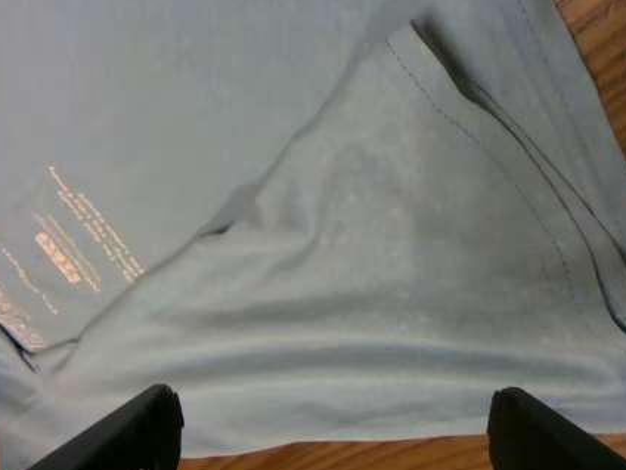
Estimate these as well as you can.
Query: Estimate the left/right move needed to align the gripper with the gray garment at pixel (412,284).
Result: 3.3 centimetres to the right, approximately.
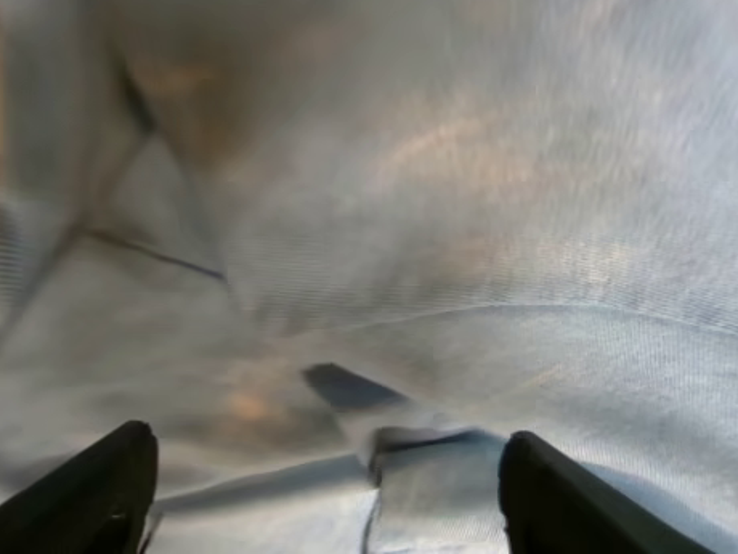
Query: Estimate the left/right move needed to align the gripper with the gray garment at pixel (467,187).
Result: 3.2 centimetres to the right, approximately.
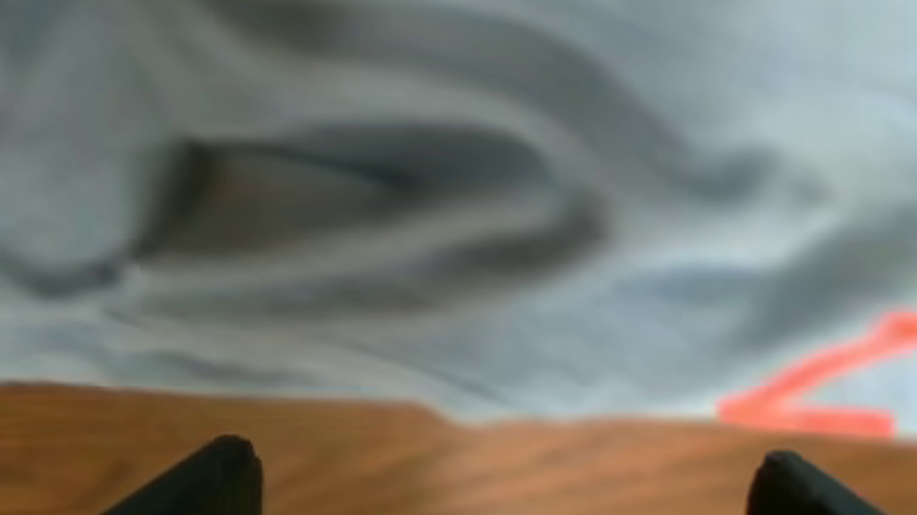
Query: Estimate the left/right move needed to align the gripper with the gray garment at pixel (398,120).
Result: 2.4 centimetres to the left, approximately.
